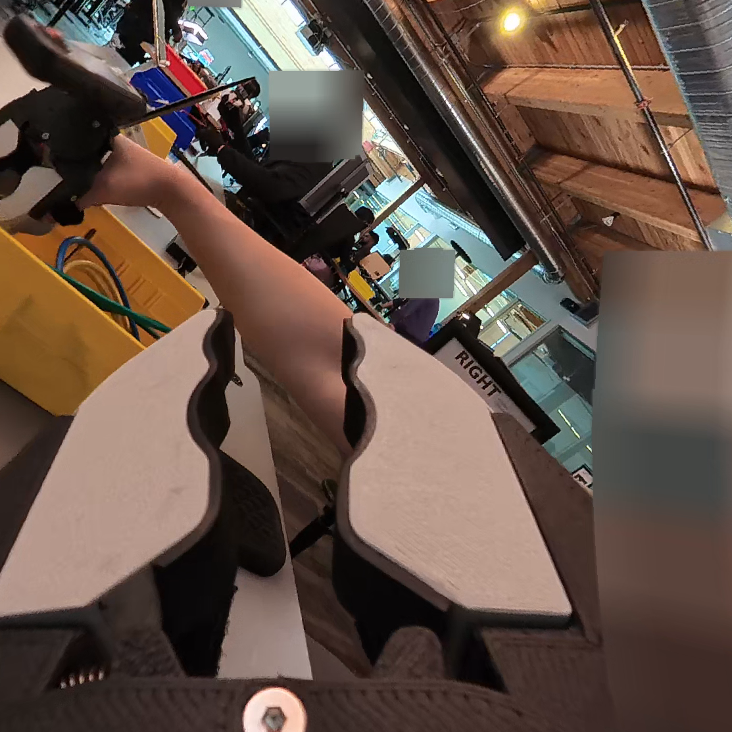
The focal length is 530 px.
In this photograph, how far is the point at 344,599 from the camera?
3.08 inches

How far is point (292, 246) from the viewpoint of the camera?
2293 mm

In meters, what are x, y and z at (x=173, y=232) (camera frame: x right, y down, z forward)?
(-0.458, -0.312, 1.165)

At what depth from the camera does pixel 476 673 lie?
66 mm

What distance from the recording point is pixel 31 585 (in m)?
0.061

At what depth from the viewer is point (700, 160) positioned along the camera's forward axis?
4631 millimetres

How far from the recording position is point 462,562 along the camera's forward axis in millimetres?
72

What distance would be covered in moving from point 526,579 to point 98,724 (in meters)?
0.051

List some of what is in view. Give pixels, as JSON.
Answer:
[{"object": "cords", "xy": [97, 283]}]

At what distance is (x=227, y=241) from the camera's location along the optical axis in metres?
0.499

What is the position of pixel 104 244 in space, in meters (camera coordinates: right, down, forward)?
(-0.279, -0.129, 0.519)

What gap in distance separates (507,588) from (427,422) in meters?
0.031

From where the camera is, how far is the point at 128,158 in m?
0.444
